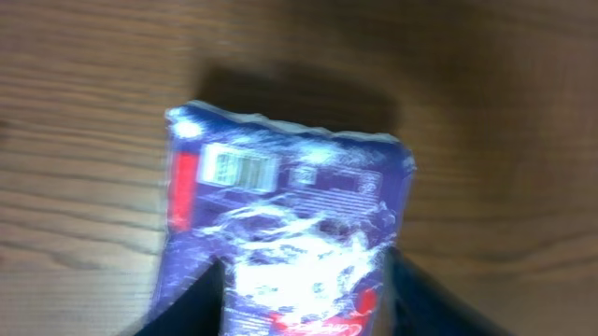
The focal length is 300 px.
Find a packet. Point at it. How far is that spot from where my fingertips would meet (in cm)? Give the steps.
Where the fingertips would meet: pixel (295, 277), depth: about 9.5 cm
Packet: pixel (287, 190), depth: about 13.5 cm
Ahead = object depth - fingertip depth = 13.5 - 9.5 = 4.0 cm
Right of the fingertips: about -0.4 cm
Down from the fingertips: about -2.4 cm
Distance = sqrt(ahead^2 + right^2 + down^2) = sqrt(4.0^2 + (-0.4)^2 + (-2.4)^2) = 4.7 cm
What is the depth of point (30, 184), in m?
0.183
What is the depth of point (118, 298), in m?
0.205
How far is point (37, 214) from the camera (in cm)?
18.7
